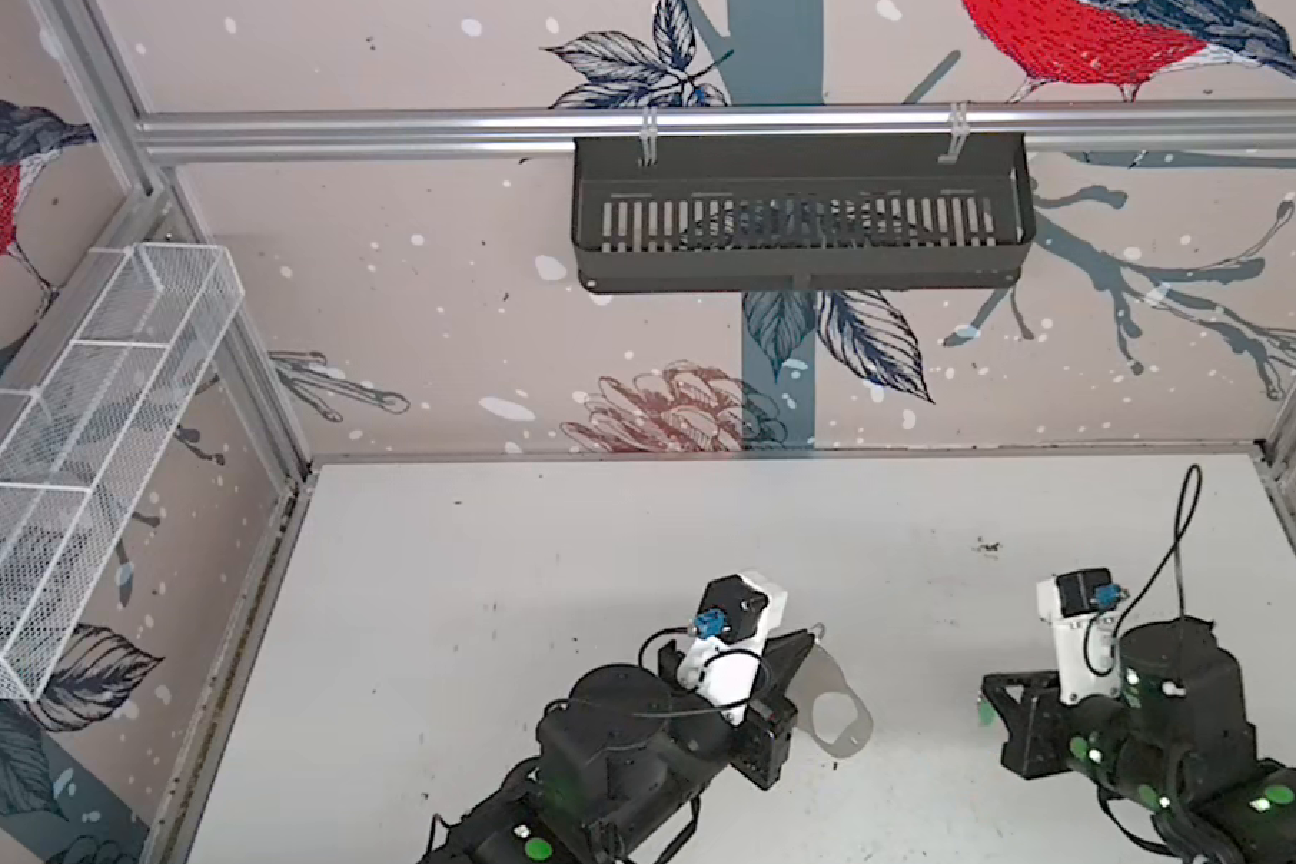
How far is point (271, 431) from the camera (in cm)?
123.6
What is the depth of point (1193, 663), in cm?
61.2
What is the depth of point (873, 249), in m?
1.091
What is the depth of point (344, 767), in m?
0.989
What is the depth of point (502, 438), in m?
1.281
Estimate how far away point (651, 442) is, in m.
1.293
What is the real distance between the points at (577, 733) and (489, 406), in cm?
77.7
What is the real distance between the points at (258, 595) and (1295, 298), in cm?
120.1
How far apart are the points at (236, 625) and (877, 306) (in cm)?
80.3
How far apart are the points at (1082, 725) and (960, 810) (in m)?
0.273
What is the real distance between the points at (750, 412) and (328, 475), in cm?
51.8
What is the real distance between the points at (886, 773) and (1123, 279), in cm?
58.9
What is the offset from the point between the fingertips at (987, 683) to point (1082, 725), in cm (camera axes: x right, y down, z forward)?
3.7, 1.4, -11.6
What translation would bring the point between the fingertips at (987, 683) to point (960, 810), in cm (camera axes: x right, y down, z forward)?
0.6, 13.4, 12.7
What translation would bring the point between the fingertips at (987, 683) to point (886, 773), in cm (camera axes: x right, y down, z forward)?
-5.9, 10.5, 15.1
